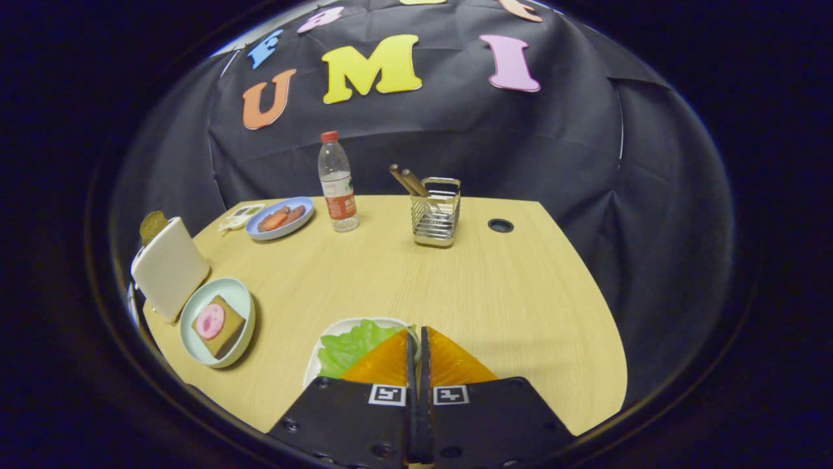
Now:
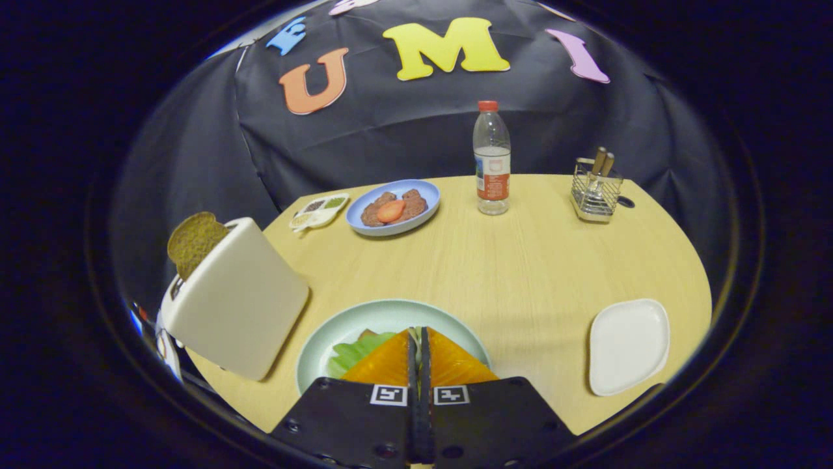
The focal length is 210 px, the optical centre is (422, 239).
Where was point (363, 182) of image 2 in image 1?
[287, 194]
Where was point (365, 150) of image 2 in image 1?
[290, 166]
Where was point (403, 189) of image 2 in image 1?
[296, 205]
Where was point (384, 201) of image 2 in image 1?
[277, 213]
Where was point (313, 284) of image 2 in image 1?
[214, 266]
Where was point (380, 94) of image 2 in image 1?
[308, 116]
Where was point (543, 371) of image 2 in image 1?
[278, 354]
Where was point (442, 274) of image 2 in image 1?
[271, 272]
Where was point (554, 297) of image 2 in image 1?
[320, 304]
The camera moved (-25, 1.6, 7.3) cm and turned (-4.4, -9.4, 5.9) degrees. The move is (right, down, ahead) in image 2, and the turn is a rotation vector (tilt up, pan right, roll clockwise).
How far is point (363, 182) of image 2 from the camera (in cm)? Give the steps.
In image 1: (287, 194)
Lens distortion: too large to triangulate
Depth ≈ 73.4 cm
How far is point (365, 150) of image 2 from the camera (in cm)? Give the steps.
In image 1: (290, 166)
Lens distortion: too large to triangulate
Depth ≈ 65.2 cm
